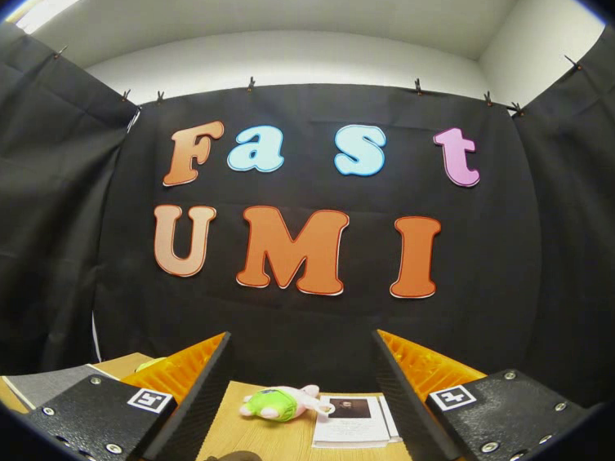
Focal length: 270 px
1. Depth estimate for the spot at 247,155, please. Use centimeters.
Depth: 103.6 centimeters.
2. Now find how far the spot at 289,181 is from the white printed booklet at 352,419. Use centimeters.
roughly 90.5 centimeters
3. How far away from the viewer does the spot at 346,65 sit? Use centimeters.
142.3 centimeters.
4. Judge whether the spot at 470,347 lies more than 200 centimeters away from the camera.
nope
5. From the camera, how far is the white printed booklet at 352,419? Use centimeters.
48.1 centimeters, roughly.
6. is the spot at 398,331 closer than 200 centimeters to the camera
yep
